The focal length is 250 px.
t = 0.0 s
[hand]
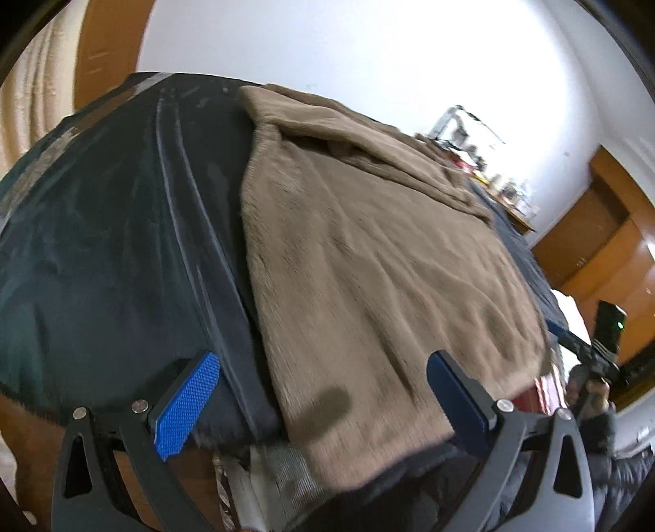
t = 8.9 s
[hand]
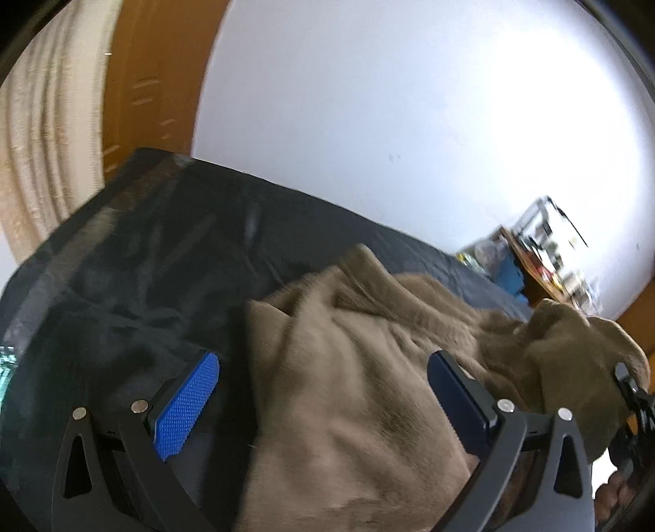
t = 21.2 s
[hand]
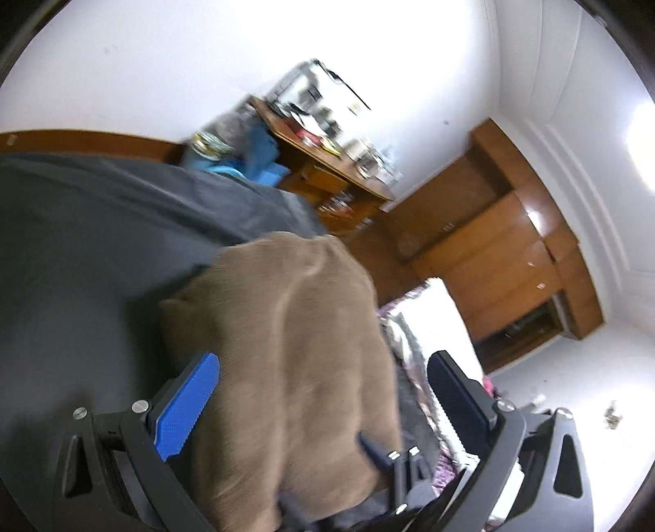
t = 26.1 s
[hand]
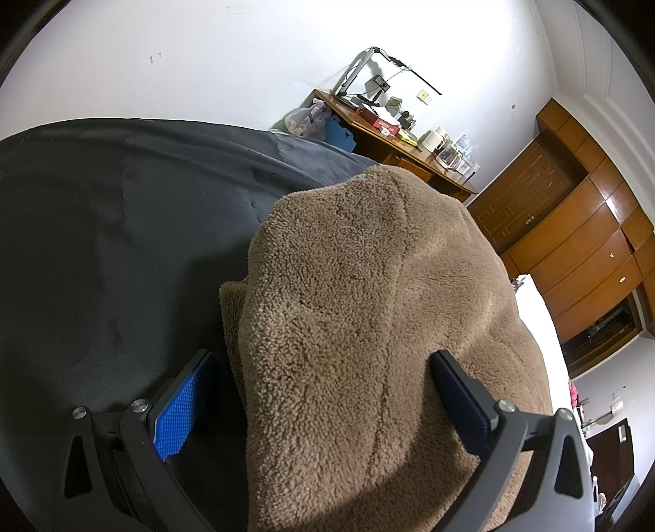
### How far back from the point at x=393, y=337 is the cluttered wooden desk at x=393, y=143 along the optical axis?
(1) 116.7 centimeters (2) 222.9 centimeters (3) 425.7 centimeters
(1)

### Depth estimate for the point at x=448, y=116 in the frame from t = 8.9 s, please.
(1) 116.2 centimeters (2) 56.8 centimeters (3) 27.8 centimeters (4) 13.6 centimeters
(1)

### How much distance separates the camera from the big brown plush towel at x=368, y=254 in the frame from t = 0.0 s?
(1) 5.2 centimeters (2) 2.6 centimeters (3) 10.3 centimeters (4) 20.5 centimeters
(4)

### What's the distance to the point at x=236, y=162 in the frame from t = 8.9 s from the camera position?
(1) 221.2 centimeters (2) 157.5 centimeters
(2)

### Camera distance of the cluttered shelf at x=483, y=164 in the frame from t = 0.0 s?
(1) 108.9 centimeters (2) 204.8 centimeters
(2)

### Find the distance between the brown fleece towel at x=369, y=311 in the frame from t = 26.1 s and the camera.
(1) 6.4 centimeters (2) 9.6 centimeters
(2)

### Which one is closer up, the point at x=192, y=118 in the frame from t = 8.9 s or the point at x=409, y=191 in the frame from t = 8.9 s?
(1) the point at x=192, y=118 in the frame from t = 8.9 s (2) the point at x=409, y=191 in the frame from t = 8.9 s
(1)

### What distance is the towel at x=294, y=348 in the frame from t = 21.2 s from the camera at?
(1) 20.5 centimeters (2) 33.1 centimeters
(1)

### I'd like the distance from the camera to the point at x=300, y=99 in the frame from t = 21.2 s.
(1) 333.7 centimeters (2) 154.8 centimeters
(2)

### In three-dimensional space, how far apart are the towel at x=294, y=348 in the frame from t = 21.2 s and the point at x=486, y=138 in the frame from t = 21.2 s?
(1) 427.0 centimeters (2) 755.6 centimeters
(1)

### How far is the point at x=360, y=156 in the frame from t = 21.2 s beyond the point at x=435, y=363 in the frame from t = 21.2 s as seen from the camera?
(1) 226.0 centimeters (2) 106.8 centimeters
(1)

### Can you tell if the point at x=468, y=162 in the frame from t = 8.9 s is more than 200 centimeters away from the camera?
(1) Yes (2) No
(2)

